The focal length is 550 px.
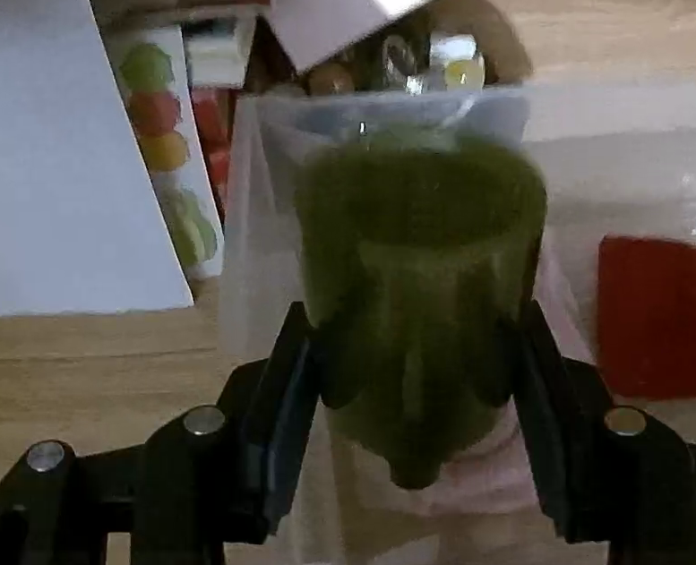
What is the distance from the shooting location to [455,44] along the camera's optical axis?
0.223 m

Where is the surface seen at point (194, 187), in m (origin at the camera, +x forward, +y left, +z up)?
(0.198, 0.057, 0.033)

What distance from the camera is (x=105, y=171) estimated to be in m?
0.167

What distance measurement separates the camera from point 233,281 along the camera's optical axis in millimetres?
132

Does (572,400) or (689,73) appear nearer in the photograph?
(572,400)

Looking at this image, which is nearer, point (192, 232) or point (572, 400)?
point (572, 400)

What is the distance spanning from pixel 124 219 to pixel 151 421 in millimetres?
73

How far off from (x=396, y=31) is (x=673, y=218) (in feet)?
0.523

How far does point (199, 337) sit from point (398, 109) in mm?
116

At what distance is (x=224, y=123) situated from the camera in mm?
185

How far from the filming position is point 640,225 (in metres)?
0.231

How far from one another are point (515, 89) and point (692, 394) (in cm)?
12.8

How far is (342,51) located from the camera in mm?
204

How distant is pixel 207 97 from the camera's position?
0.176 metres

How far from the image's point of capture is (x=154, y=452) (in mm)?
77

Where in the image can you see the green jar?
(417, 278)

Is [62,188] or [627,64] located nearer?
[62,188]

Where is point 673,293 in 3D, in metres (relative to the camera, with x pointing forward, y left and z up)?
(0.186, -0.123, -0.008)
